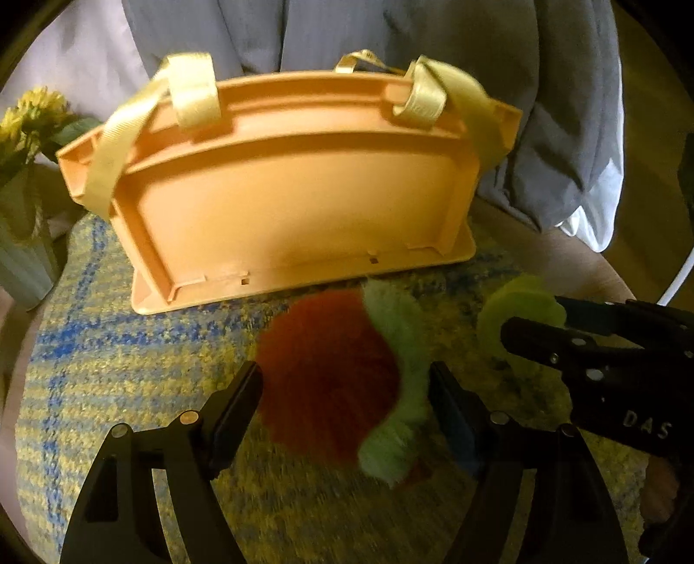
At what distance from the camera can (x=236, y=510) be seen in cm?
9.2

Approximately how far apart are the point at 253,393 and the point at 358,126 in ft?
0.429

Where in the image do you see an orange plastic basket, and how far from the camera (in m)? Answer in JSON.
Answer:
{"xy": [286, 191], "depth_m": 0.139}

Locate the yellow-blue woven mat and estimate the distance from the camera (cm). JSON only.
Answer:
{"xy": [129, 377], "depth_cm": 13.1}

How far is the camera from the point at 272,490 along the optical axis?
0.103 metres

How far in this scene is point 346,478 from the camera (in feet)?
0.360

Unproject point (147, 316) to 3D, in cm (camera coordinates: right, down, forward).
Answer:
(-14.9, 1.6, 16.2)

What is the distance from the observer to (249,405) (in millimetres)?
93

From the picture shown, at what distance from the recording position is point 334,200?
15.3 centimetres

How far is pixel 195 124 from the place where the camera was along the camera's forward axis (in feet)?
0.273

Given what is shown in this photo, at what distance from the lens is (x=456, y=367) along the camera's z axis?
0.153 meters

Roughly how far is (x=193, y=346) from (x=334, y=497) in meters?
0.124

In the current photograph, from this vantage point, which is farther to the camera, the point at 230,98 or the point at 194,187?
the point at 194,187

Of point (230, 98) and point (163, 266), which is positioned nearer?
point (230, 98)

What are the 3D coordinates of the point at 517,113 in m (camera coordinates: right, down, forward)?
(0.112, -0.118, 0.115)

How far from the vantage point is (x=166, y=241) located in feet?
0.457

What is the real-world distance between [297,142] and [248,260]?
86 millimetres

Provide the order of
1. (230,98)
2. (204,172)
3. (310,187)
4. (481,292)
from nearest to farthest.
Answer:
(230,98) → (204,172) → (310,187) → (481,292)

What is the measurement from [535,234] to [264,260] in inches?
13.15
